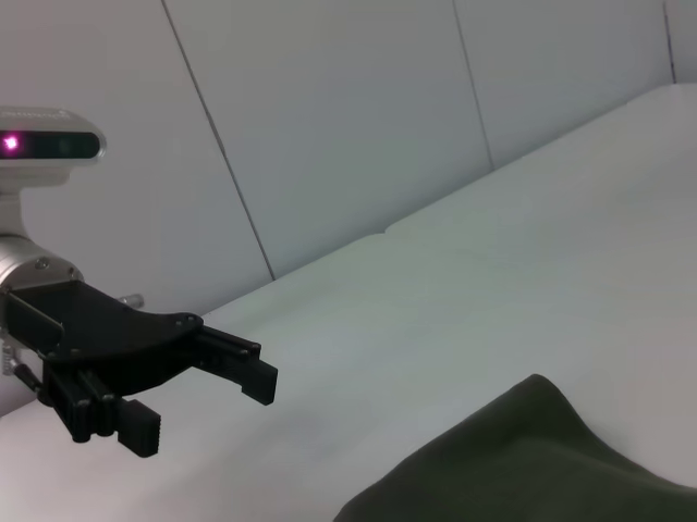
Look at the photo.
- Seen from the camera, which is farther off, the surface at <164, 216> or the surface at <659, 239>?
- the surface at <164, 216>
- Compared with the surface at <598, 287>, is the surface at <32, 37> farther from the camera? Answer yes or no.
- yes
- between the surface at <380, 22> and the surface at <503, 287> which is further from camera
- the surface at <380, 22>
